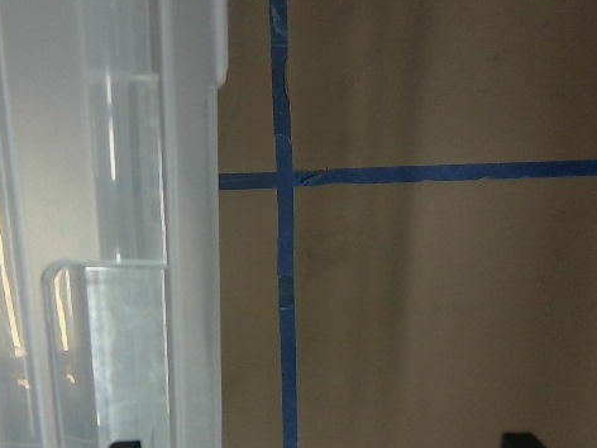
farther from viewpoint the surface at x=302, y=32 vs the surface at x=457, y=416 - The surface at x=457, y=416.
camera-to-surface at x=544, y=360 distance - 15.8 in.
depth at the surface at x=411, y=213 - 14.4 in.
closer: the surface at x=345, y=409 or the surface at x=225, y=152 - The surface at x=225, y=152.
the surface at x=439, y=416 z distance from camera - 16.1 in.
Euclidean the surface at x=345, y=409–the surface at x=457, y=416 - 3.1 in.
